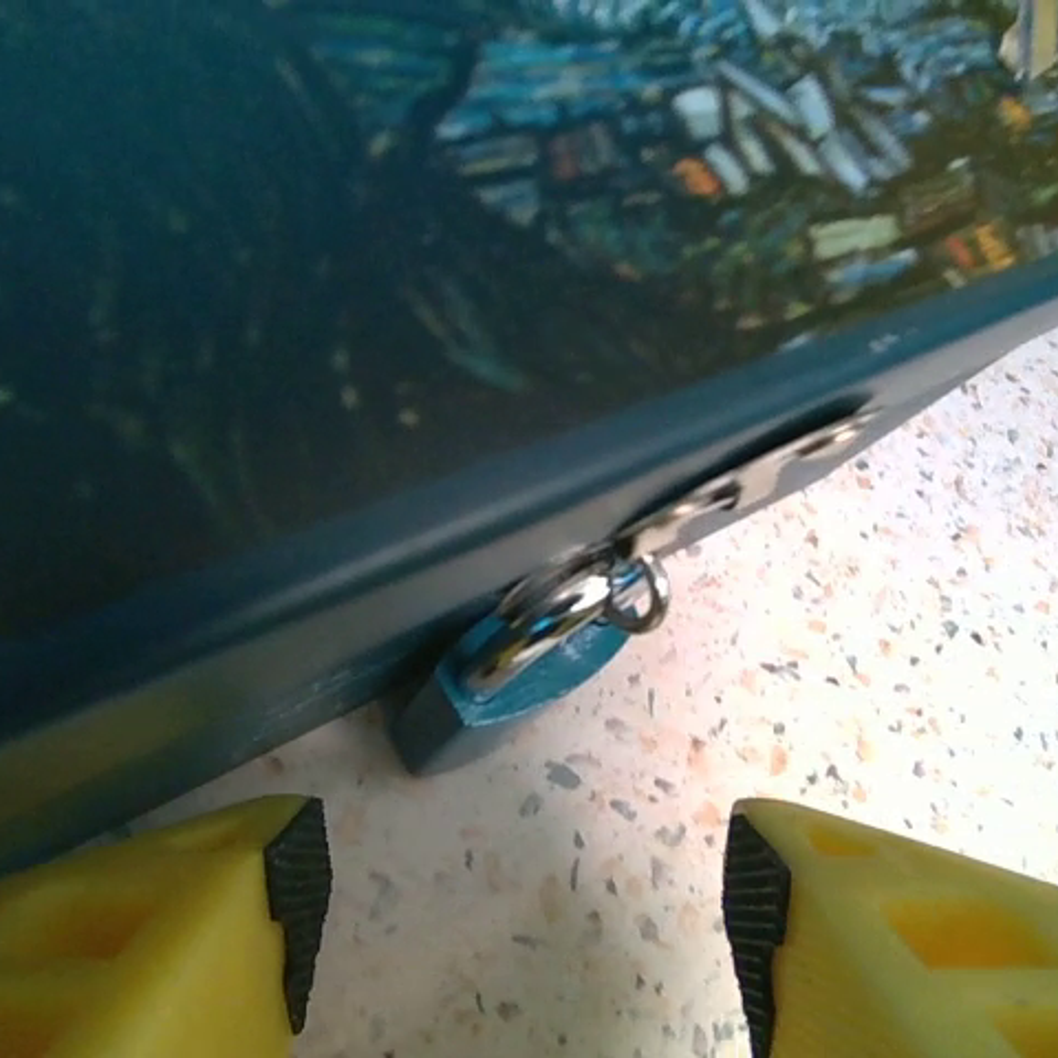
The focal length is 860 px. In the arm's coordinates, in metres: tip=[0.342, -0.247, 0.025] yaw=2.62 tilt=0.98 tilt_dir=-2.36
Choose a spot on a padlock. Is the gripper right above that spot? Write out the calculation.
Padlock: pixel (505, 668)
Where the gripper would land: (482, 853)
Error right in the picture ≈ -0.008 m, after correcting for the viewing angle (in raw pixels, the point is right of the landing spot)
Error up in the picture ≈ 0.013 m
Picture right, in the arm's axes = (cos(yaw), sin(yaw)) = (cos(2.62), sin(2.62)) = (-0.867, 0.498)
Picture up, in the arm's axes = (-sin(yaw), cos(yaw)) = (-0.498, -0.867)
Move = error right × picture right + error up × picture up = -0.008 × (-0.867, 0.498) + 0.013 × (-0.498, -0.867) = (0.000, -0.015) m
Target = tip + move = (0.342, -0.247) + (0.000, -0.015) = (0.342, -0.262) m
Length of the move = √(0.000² + (-0.015)²) = 0.015 m
Lined up (within 0.02 m)? 0.015 < 0.02, so yes
